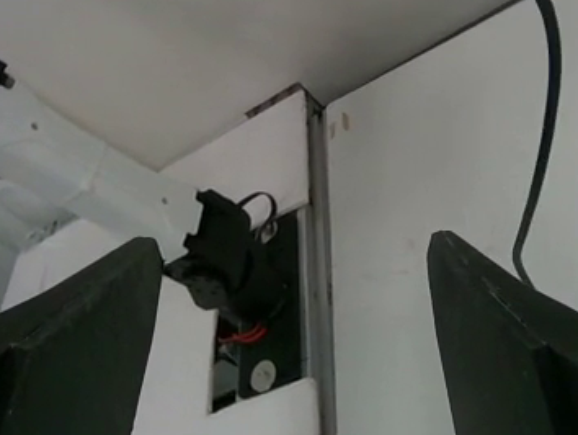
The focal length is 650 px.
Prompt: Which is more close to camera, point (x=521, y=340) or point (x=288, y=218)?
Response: point (x=521, y=340)

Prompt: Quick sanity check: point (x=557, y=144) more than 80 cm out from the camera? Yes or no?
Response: no

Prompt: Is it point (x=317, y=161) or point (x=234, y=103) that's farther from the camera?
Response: point (x=234, y=103)

